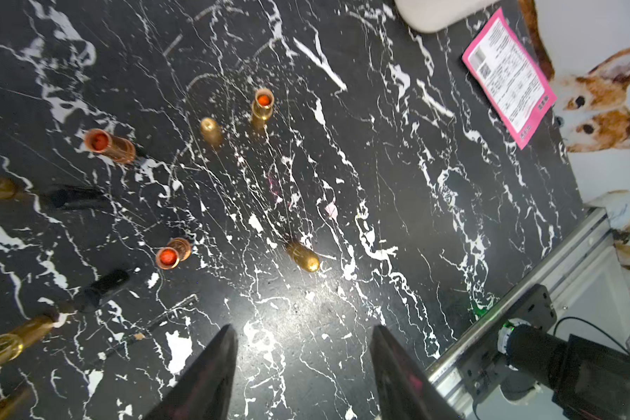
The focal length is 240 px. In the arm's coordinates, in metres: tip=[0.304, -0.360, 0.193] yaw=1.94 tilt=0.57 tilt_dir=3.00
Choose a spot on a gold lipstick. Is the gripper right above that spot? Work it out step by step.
Gold lipstick: at (261, 104)
Spot straight below the gripper: (259, 258)
Gap right in the picture ~ -0.005 m
Gap up in the picture ~ 0.137 m
Picture right, in the arm's axes = (cos(yaw), sin(yaw)) = (cos(1.94), sin(1.94)) = (-0.361, 0.933)
Picture up, in the arm's axes = (-sin(yaw), cos(yaw)) = (-0.933, -0.361)
Move = gap right * picture right + gap up * picture up = -0.005 * (-0.361, 0.933) + 0.137 * (-0.933, -0.361) = (-0.126, -0.054) m
New position = tip + move = (0.304, -0.360) + (-0.126, -0.054) = (0.178, -0.414) m
Length of the move = sqrt((-0.126)**2 + (-0.054)**2) = 0.137 m
Lined up (within 0.02 m)? 0.137 >= 0.02, so no
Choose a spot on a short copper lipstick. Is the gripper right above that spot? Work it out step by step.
Short copper lipstick: at (173, 254)
Spot straight below the gripper: (259, 258)
Gap right in the picture ~ -0.074 m
Gap up in the picture ~ 0.017 m
Picture right, in the arm's axes = (cos(yaw), sin(yaw)) = (cos(1.94), sin(1.94)) = (-0.361, 0.933)
Picture up, in the arm's axes = (-sin(yaw), cos(yaw)) = (-0.933, -0.361)
Move = gap right * picture right + gap up * picture up = -0.074 * (-0.361, 0.933) + 0.017 * (-0.933, -0.361) = (0.011, -0.075) m
New position = tip + move = (0.304, -0.360) + (0.011, -0.075) = (0.315, -0.435) m
Length of the move = sqrt(0.011**2 + (-0.075)**2) = 0.076 m
Lined up (within 0.02 m)? 0.076 >= 0.02, so no
